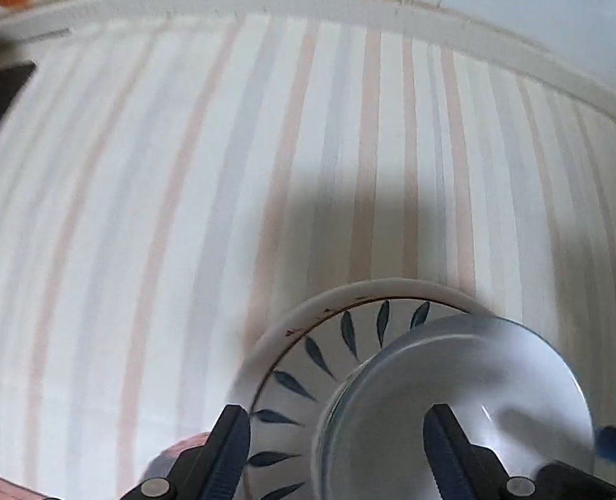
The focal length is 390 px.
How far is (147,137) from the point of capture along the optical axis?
11.50 inches

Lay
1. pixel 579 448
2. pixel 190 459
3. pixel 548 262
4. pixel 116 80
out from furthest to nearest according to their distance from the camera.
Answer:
pixel 116 80, pixel 548 262, pixel 579 448, pixel 190 459

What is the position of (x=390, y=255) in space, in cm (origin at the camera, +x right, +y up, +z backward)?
(5.8, -0.4, -26.9)

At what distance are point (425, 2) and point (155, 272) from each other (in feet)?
1.186

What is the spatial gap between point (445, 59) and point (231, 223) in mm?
283

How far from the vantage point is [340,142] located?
302 mm

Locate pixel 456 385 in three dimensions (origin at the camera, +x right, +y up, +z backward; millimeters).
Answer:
(66, -58, -154)

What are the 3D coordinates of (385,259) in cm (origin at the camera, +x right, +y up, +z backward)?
(5.4, -0.6, -26.8)

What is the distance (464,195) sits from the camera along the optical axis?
0.295 m

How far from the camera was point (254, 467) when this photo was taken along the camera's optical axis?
0.173m

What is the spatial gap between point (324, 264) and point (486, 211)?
0.469ft

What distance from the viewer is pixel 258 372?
0.191 meters

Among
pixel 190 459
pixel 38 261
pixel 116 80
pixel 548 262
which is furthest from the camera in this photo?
pixel 116 80

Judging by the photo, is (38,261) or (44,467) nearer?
(44,467)

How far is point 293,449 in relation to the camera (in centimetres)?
19.0

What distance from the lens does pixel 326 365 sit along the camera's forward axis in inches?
8.13

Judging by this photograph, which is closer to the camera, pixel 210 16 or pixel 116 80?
pixel 116 80

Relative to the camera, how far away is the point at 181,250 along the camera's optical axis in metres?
0.258

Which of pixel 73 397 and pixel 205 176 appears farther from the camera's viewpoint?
pixel 205 176

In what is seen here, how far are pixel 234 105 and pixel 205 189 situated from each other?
0.276ft

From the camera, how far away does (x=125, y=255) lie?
254 mm

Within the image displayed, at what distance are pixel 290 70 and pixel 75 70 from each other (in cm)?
22.6

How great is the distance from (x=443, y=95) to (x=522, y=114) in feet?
0.301
